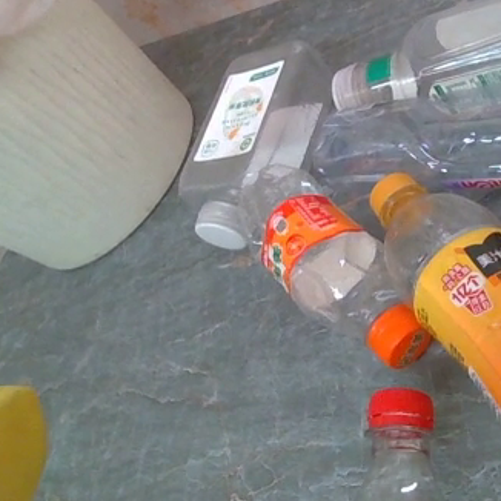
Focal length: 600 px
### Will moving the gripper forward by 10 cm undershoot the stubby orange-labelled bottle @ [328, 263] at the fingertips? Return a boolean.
True

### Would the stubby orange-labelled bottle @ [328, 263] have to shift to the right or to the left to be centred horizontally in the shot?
Left

